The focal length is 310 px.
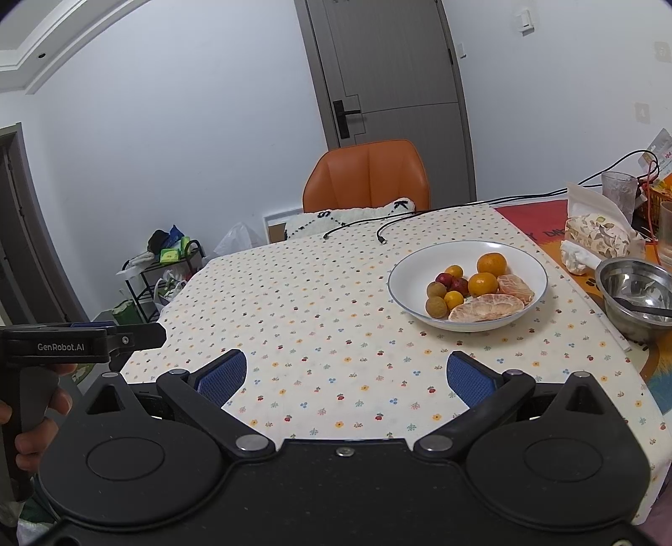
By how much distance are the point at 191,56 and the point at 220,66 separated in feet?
0.786

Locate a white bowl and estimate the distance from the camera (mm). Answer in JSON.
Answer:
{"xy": [407, 269], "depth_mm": 437}

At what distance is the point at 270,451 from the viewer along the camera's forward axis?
55 mm

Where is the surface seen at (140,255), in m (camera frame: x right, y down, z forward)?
(-1.485, -0.158, 1.914)

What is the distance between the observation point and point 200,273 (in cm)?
69.1

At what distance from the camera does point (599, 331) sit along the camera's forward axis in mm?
264

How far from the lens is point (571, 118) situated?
767 mm

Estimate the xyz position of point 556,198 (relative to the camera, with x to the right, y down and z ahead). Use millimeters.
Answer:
(551, -208, 668)

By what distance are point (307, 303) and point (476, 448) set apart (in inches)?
16.88

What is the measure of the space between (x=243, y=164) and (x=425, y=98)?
1186 mm

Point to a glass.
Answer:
(617, 195)

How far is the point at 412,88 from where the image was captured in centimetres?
159.8

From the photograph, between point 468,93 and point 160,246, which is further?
point 160,246

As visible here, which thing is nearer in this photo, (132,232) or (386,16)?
(386,16)

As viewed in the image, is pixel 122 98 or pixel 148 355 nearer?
pixel 148 355

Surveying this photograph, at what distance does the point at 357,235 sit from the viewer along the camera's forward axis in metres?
0.687

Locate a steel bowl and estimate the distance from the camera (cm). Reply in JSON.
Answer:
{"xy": [609, 273], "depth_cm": 29.8}

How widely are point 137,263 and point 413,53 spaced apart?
88.53 inches

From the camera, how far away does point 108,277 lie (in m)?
2.098

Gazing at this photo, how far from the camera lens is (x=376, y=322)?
1.291 ft
